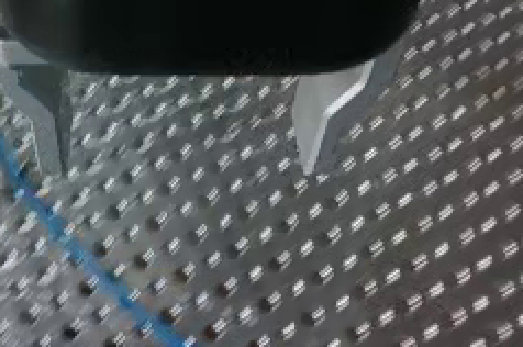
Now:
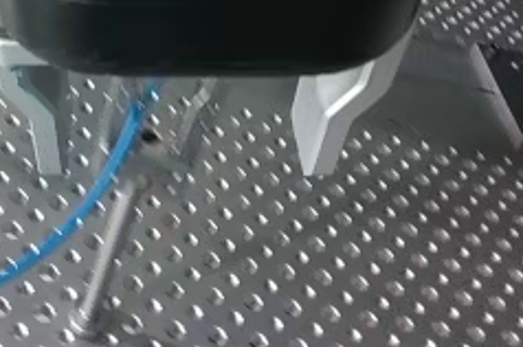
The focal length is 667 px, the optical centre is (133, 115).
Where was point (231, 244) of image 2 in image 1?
out of view
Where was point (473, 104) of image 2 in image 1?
out of view
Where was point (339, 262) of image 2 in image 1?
out of view
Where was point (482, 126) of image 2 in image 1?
out of view
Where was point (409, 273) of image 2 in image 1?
out of view
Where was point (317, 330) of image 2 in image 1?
out of view
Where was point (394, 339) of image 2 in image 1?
out of view
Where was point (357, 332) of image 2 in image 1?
out of view
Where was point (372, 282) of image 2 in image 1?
out of view
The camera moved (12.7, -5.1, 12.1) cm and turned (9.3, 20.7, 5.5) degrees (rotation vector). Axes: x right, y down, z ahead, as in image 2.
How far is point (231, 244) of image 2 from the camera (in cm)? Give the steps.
In image 1: out of view, so can't triangulate
Depth: about 34.7 cm
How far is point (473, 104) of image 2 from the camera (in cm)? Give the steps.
In image 1: out of view, so can't triangulate
Depth: about 47.5 cm
